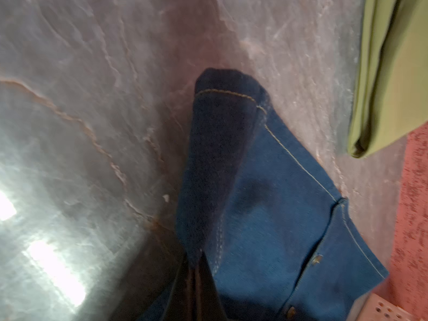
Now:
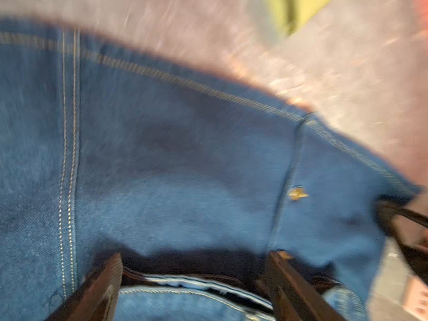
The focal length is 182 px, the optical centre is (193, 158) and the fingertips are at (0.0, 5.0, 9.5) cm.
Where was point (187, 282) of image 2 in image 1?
out of view
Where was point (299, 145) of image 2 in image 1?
[329, 221]
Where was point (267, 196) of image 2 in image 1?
[300, 259]
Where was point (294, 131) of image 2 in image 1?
[331, 210]
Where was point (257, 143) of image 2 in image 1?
[309, 213]
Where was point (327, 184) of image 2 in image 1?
[330, 255]
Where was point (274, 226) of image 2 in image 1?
[296, 285]
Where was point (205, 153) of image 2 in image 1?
[279, 213]
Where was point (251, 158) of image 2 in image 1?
[301, 225]
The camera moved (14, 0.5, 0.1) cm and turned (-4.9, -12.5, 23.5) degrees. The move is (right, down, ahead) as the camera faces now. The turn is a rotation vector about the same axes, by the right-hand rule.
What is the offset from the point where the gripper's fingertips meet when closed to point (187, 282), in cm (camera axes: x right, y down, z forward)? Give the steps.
Same point in image 1: out of view, so can't triangulate
Estimated depth ≈ 15.6 cm
Right of the camera ≈ -0.5 cm
Down from the camera ≈ 10.0 cm
Offset = (right, down, depth) - fingertips = (-0.5, 10.0, 15.6) - (0.0, 5.0, 9.5) = (-0.5, 5.0, 6.1) cm
Between the fingers? no
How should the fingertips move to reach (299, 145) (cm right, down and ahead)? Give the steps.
Same point in image 1: (329, 221)
Lens distortion: small
Without the rotation = (329, 221) rotated by (4.9, 12.5, -23.5) degrees = (416, 136)
Disparity in x = 416 - 299 = 117 px
Pixels from centre = 416 - 193 = 223 px
Depth = (focal length · move right - pixels from centre · move ahead) / disparity = (182 · 14 - 223 · 0.1) / 117 = (2548 - 22.3) / 117 = 2525.7 / 117 = 21.6 cm
Right of the camera = (x - centre x) · depth / focal length = (299 - 193) · 21.6 / 182 = 12.6 cm
Down from the camera = (y - centre y) · depth / focal length = (145 - 158) · 21.6 / 182 = -1.5 cm
Offset = (right, down, depth) - fingertips = (12.6, -1.5, 21.6) - (0.0, 5.0, 9.5) = (12.6, -6.5, 12.1) cm
Between the fingers? no
